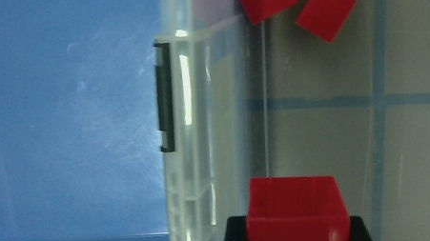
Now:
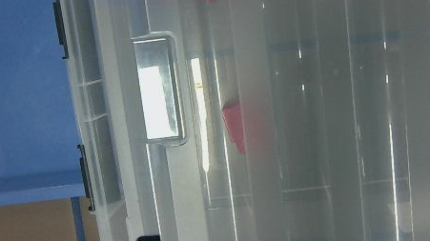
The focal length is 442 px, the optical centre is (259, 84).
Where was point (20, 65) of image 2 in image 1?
[59, 102]
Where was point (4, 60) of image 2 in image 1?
[37, 95]
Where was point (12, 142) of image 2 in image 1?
[42, 200]
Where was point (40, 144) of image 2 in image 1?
[78, 204]
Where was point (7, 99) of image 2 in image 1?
[38, 145]
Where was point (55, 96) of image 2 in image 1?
[103, 146]
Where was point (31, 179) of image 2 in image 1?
out of view
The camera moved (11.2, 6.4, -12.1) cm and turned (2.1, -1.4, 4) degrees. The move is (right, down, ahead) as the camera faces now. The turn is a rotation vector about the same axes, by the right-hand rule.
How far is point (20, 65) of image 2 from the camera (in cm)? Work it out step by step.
Same point in image 1: (59, 102)
Lens distortion: small
With the camera's turn undone = (59, 102) rotated by (-2.1, 1.4, -4) degrees = (74, 131)
Parallax in y = 131 − 65 = 66 px
Pixels from centre = 131 − 84 = 47 px
Depth = (focal length × move down − pixels from centre × move ahead) ÷ parallax = (442 × 6.4 − 47 × (-12.1)) ÷ 66 = (2828.8 − (-568.7)) ÷ 66 = 3397.5 ÷ 66 = 51.5 cm
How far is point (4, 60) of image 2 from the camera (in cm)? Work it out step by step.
Same point in image 1: (37, 95)
Lens distortion: small
With the camera's turn undone = (37, 95) rotated by (-2.1, 1.4, -4) degrees = (52, 126)
Parallax in y = 126 − 60 = 66 px
Pixels from centre = 126 − 84 = 42 px
Depth = (focal length × move down − pixels from centre × move ahead) ÷ parallax = (442 × 6.4 − 42 × (-12.1)) ÷ 66 = (2828.8 − (-508.2)) ÷ 66 = 3337 ÷ 66 = 50.6 cm
